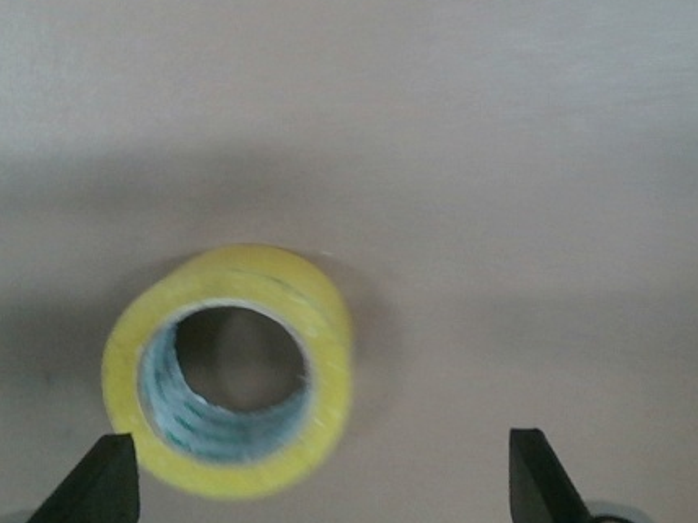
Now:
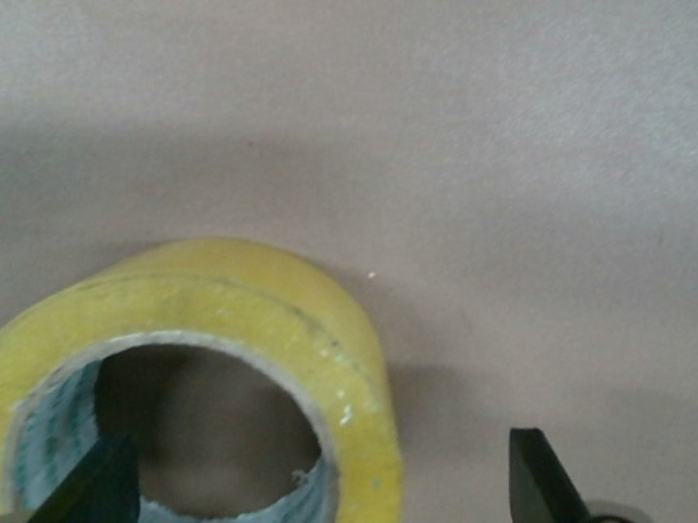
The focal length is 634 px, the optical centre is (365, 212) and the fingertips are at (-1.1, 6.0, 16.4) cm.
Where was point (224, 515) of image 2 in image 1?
[260, 409]
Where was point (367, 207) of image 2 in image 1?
[329, 205]
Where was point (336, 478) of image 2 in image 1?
[318, 389]
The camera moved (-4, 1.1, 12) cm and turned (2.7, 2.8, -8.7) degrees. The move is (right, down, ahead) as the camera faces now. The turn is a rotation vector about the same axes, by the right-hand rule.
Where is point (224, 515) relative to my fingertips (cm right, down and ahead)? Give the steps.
Match in image 1: (260, 409)
Lens distortion: small
With the camera's turn undone = (260, 409) rotated by (-2.7, -2.8, 8.7) degrees = (194, 423)
Shift in y = 423 - 515 = -92 px
Pixels from centre = 423 - 212 = 211 px
Depth = (focal length × move down - pixels from centre × move ahead) / shift = (634 × 1.1 - 211 × 12) / (-92) = (697.4 - 2532) / (-92) = -1834.6 / (-92) = 19.9 cm
Right of the camera = (x - centre x) × depth / focal length = (224 - 365) × 19.9 / 634 = -4.4 cm
Down from the camera = (y - centre y) × depth / focal length = (515 - 212) × 19.9 / 634 = 9.5 cm
Offset = (right, down, depth) - fingertips = (-4.4, 9.5, 19.9) - (-1.1, 6.0, 16.4) = (-3.3, 3.5, 3.5) cm
Would closing now pinch that exact spot? no
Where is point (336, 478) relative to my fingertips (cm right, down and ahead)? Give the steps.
Match in image 1: (318, 389)
Lens distortion: small
With the camera's turn undone = (318, 389) rotated by (-2.7, -2.8, 8.7) degrees = (257, 411)
Shift in x = 257 - 336 = -79 px
Pixels from centre = 257 - 365 = -108 px
Depth = (focal length × move right - pixels from centre × move ahead) / shift = (634 × (-4) - (-108) × 12) / (-79) = (-2536 - (-1296)) / (-79) = -1240 / (-79) = 15.7 cm
Right of the camera = (x - centre x) × depth / focal length = (336 - 365) × 15.7 / 634 = -0.7 cm
Down from the camera = (y - centre y) × depth / focal length = (478 - 212) × 15.7 / 634 = 6.6 cm
Offset = (right, down, depth) - fingertips = (-0.7, 6.6, 15.7) - (-1.1, 6.0, 16.4) = (0.4, 0.6, -0.7) cm
Would closing now pinch that exact spot? yes
